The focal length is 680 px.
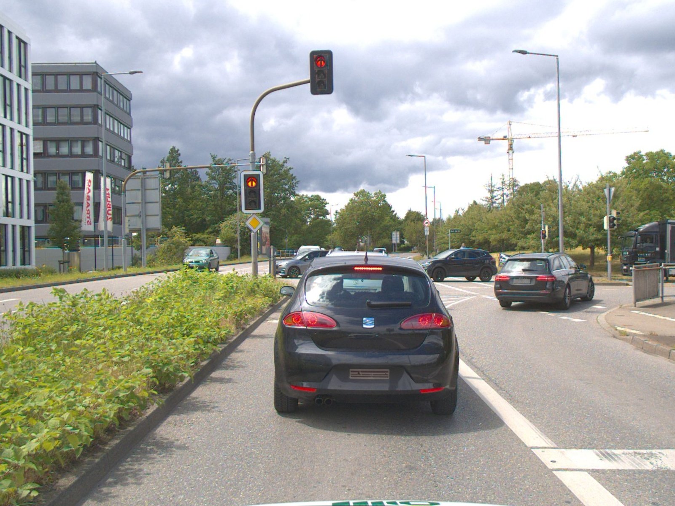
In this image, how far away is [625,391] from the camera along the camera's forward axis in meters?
7.54

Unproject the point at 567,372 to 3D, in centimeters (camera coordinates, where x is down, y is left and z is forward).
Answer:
(148, -297, 877)

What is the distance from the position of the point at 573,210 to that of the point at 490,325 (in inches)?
1372

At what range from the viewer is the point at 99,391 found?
16.6 feet

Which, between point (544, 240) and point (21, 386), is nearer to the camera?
point (21, 386)

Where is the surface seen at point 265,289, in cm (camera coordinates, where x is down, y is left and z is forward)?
(88, 181, 1723)

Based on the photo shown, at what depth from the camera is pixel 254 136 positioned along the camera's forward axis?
19.8 metres

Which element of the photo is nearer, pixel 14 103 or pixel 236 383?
pixel 236 383

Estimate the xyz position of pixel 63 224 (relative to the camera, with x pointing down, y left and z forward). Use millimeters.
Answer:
(-1858, 18800, 47055)

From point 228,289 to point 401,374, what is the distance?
10272 millimetres

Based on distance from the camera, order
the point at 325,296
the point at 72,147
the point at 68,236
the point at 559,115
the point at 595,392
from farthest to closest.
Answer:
the point at 72,147 > the point at 68,236 > the point at 559,115 > the point at 595,392 > the point at 325,296

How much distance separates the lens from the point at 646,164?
2512 inches

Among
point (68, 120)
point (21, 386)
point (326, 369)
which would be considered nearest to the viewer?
point (21, 386)

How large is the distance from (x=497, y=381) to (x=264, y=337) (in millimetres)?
4954

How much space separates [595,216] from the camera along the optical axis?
150 feet

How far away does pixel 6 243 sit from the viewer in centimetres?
5126

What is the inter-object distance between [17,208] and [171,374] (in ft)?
170

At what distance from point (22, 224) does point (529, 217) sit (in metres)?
38.5

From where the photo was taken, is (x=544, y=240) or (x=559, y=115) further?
(x=544, y=240)

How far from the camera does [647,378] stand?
8.33m

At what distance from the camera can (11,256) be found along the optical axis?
169 ft

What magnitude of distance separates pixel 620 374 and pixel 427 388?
3898mm

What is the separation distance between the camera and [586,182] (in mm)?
48833
